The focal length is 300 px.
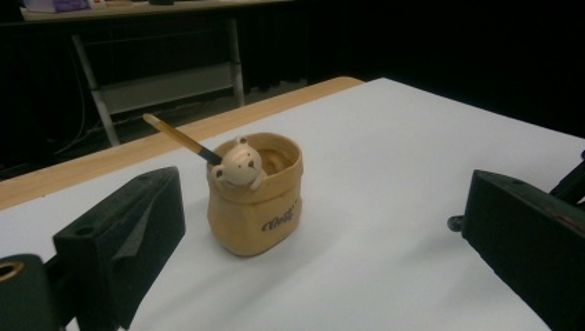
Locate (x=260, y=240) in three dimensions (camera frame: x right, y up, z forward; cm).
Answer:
(-2.7, -6.0, 24.1)

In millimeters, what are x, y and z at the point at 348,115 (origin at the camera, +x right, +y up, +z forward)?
(89, 82, 483)

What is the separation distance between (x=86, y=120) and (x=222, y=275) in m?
1.789

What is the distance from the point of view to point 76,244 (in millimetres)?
55

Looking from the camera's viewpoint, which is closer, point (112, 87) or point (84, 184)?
point (84, 184)

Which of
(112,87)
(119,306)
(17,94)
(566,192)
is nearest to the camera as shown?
(119,306)

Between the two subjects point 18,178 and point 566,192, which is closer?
point 566,192

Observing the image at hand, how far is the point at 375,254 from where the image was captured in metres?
0.257

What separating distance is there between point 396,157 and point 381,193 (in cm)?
7.9

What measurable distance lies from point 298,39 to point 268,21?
0.320 metres

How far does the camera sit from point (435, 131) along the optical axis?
44.2 cm

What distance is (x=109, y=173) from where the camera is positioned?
349 mm

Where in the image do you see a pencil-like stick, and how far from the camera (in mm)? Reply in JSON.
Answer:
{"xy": [182, 141], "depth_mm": 207}

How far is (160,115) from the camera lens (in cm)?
204.8

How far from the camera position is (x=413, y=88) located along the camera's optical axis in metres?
0.582

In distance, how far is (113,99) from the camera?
1.488 meters

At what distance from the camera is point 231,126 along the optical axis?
0.483 m

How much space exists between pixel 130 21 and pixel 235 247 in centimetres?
96.5
